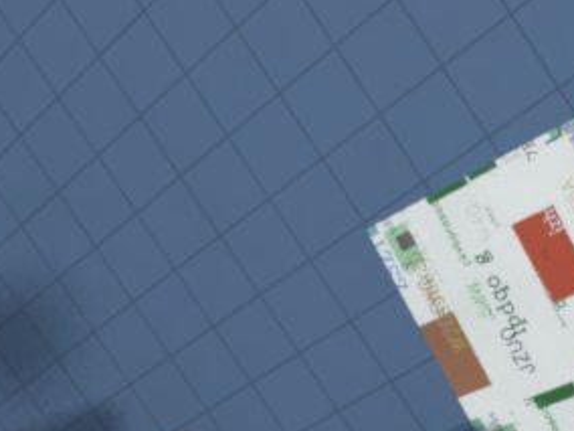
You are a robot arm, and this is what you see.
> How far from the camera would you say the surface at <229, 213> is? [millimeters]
Somewhere near 198 mm.
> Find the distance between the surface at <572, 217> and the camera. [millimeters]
Approximately 160 mm.
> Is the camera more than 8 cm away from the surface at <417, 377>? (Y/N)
Y.
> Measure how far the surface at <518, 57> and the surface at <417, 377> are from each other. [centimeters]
My estimate is 7.4 cm.
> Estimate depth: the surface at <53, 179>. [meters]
About 0.221 m from the camera.
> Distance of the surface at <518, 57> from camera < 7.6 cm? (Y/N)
N.
